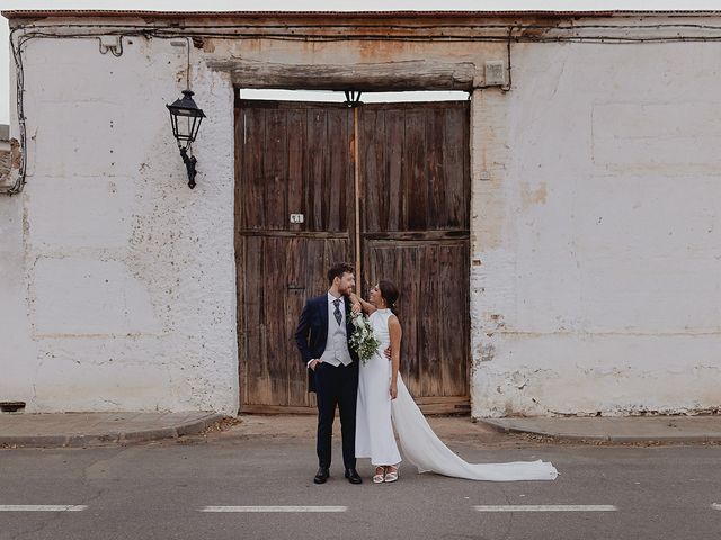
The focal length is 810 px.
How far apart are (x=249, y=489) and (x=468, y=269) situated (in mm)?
4592

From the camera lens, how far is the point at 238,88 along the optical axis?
10039 mm

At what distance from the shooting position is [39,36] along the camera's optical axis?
9742mm

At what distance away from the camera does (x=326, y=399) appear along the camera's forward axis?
6.90 m

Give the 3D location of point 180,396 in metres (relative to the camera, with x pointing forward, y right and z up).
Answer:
(9.85, -2.18, -1.54)

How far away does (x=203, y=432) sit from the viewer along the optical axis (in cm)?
915

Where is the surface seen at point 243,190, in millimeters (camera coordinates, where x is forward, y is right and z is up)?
(10148, -1456, 992)

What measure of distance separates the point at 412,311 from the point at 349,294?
10.8ft

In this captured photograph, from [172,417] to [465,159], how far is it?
473 cm

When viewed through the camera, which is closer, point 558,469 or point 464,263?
point 558,469

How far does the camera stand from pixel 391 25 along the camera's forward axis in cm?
984

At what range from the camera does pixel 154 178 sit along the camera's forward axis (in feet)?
32.2

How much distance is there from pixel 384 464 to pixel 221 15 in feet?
19.0

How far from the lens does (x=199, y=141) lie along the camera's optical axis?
9.85 m

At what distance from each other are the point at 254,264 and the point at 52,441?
10.4ft

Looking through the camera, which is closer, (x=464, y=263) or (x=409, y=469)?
(x=409, y=469)

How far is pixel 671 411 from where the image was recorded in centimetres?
987

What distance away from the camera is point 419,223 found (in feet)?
33.4

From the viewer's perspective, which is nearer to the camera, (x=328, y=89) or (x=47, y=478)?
(x=47, y=478)

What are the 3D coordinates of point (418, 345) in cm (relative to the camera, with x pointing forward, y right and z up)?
(1025, 73, -96)

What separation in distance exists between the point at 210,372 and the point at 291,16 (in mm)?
4409
